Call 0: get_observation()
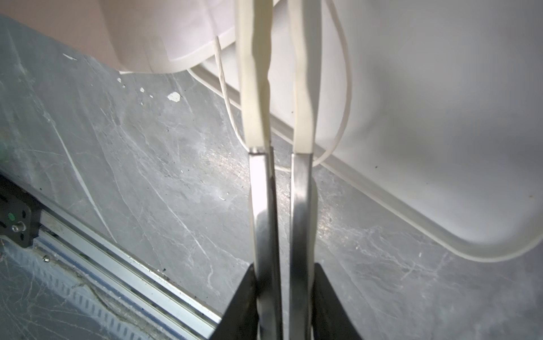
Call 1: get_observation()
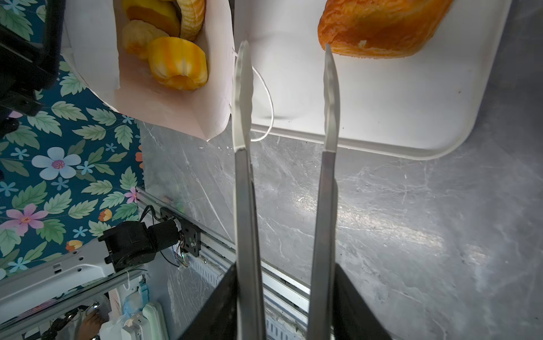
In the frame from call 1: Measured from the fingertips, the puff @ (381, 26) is 20.4cm away.
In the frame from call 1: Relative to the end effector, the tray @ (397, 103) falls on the right.
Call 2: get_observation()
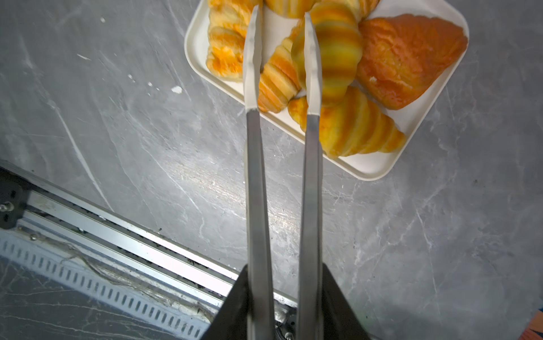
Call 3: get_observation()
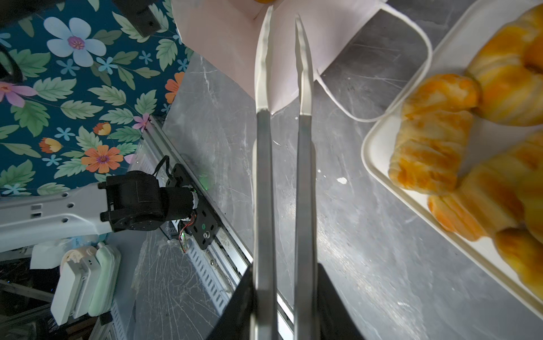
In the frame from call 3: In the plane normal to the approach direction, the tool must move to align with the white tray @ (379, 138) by 12.4cm right and 0.5cm up.
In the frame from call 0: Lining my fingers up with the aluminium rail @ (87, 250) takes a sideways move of 25.2cm left.
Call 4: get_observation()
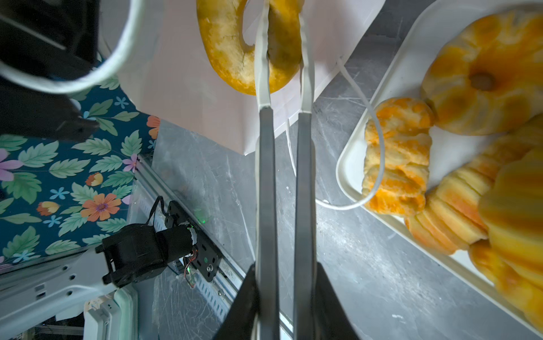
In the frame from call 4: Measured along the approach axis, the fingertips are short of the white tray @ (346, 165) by 16.0cm.
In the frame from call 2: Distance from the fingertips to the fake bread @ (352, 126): 16.4cm.
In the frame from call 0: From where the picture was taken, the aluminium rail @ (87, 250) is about 24.5cm away.
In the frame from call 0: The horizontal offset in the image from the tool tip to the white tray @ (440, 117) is 11.4cm right.
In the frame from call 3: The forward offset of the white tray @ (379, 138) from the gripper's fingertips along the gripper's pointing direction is 16.9cm.
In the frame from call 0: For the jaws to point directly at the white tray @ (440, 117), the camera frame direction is up.
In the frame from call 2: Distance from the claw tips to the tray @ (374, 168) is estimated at 21.7cm.
